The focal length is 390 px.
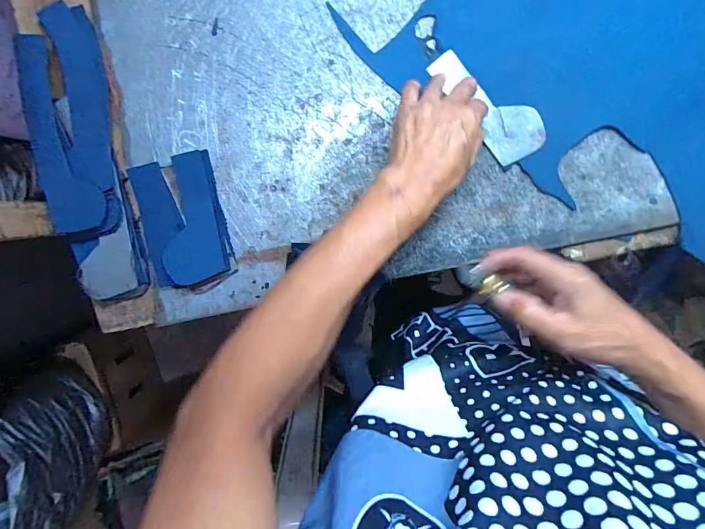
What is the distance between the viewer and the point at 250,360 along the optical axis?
266 mm

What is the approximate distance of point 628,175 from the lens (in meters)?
0.415

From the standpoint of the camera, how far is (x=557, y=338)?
1.021 feet

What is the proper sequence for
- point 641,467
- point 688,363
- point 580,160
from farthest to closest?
point 580,160
point 688,363
point 641,467

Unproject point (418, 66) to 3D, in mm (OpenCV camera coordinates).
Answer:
(72, -216, 415)

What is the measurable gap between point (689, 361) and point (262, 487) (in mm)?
323

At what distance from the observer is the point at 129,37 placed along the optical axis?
1.385 feet

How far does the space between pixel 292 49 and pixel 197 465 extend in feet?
1.313

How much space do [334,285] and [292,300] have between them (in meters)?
0.033

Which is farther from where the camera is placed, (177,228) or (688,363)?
(177,228)

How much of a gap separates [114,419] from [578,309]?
131.7cm

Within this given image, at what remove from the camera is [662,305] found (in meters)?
1.337

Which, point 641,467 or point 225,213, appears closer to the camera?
point 641,467

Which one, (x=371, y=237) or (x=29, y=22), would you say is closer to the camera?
(x=371, y=237)

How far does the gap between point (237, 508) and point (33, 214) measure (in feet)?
1.255

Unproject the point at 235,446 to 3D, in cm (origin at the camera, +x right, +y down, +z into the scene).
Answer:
(-6.9, 10.6, 23.7)

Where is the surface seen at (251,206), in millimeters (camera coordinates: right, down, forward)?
(-114, -67, 442)

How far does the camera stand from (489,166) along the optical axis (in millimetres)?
424

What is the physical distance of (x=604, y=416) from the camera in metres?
0.294

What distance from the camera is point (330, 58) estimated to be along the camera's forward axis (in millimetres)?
421

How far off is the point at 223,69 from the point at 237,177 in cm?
12.0

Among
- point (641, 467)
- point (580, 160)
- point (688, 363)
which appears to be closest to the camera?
point (641, 467)

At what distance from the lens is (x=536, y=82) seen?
40.7 cm
